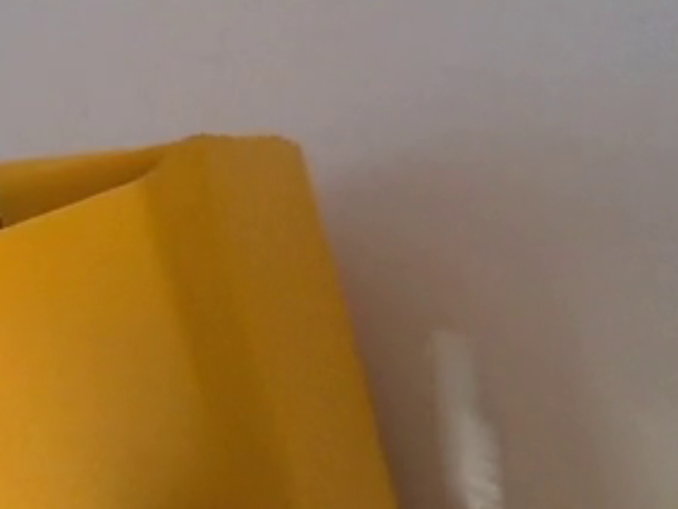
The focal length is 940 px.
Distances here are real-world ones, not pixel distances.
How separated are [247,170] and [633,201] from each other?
44 mm

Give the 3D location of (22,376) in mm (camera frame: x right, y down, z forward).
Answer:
(-33, 13, 97)

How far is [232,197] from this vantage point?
0.081 m

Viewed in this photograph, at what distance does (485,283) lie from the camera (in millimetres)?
118

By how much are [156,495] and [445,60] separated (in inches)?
2.56

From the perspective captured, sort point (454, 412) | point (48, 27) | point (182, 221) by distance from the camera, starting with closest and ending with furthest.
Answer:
point (182, 221) → point (454, 412) → point (48, 27)

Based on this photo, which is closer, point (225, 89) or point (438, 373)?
point (438, 373)

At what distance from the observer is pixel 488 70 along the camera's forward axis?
11.5 centimetres

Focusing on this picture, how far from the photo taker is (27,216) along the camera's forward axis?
0.096 metres

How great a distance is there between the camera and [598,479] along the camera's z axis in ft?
0.357

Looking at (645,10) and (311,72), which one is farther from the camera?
(311,72)

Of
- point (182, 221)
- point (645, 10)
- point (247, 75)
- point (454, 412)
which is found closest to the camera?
point (182, 221)

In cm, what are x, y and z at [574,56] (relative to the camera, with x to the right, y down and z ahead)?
(2.7, -2.2, 10.6)

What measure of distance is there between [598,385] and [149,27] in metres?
0.101

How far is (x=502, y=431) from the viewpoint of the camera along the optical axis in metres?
0.119

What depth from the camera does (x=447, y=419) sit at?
0.125m

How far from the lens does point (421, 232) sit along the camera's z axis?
0.125 m

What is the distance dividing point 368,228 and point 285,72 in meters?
0.028

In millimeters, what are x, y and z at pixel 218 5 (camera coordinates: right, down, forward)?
(-19, -39, 151)

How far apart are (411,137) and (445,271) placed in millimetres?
18

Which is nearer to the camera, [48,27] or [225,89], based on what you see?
[225,89]

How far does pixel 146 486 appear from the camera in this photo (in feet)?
0.285

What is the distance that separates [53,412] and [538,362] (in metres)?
0.057
